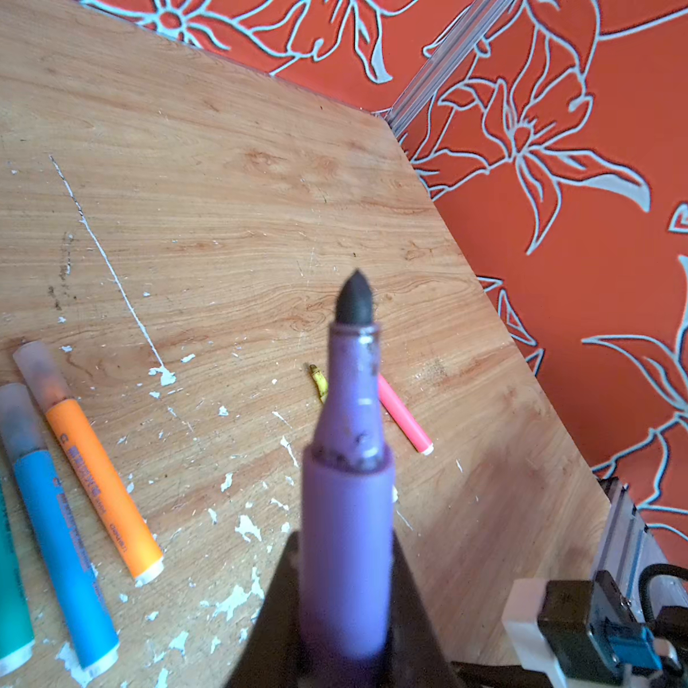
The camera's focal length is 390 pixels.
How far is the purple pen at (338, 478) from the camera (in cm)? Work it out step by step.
Physical span ≈ 1.4 cm
Edge pixels: (301, 478), (394, 480)
Span in the image = √((394 - 301)² + (480 - 478)²) = 93 px
Depth = focal length × physical span / span in the image = 390 × 1.4 / 93 = 5.9 cm
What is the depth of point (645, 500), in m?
0.61
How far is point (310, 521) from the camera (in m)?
0.06
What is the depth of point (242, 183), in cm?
39.5
